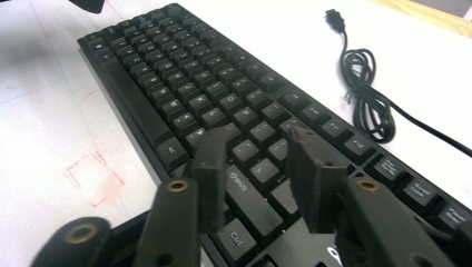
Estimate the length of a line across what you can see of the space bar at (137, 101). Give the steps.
True span ≈ 1.6 cm
Opposite edges: (127, 108), (144, 97)
Span in pixels = √((144 - 127)² + (108 - 97)²) = 20 px
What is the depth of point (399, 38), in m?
0.278
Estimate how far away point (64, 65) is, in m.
0.259
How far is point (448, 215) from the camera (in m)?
0.127
